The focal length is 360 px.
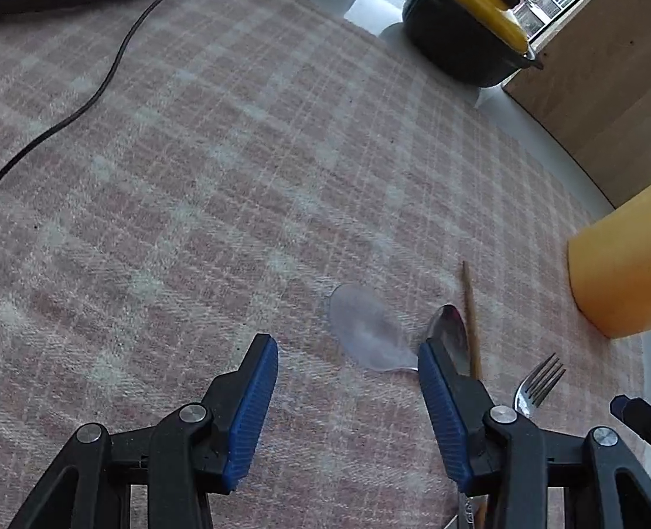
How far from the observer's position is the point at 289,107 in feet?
0.68

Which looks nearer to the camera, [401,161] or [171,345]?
[171,345]

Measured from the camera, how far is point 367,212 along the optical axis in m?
0.20

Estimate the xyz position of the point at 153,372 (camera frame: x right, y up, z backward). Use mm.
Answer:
(-66, -42, -123)

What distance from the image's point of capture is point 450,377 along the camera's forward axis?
89mm

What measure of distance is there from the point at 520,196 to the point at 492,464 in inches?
11.75

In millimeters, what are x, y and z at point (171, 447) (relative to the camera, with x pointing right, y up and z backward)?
(-33, -39, -64)

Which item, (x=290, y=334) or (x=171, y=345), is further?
(x=290, y=334)

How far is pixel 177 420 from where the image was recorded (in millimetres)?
73

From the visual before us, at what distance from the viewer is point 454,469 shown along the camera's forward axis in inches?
2.72

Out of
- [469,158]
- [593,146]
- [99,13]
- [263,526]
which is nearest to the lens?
[263,526]

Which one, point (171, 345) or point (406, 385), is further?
point (406, 385)

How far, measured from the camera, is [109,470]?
6.0 cm

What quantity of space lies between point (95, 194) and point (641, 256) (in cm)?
37.6

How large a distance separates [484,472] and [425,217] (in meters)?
0.18

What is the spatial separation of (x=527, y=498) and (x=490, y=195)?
0.871ft

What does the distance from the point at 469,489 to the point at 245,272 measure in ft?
0.40

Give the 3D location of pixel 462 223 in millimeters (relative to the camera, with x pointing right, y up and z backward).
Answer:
(95, 28, -239)

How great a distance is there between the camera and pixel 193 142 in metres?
0.17

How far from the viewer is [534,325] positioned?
0.24 m

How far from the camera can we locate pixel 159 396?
0.12 metres

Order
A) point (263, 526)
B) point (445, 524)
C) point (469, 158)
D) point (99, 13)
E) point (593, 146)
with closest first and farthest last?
point (263, 526) < point (445, 524) < point (99, 13) < point (469, 158) < point (593, 146)

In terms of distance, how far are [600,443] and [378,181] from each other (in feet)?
0.61
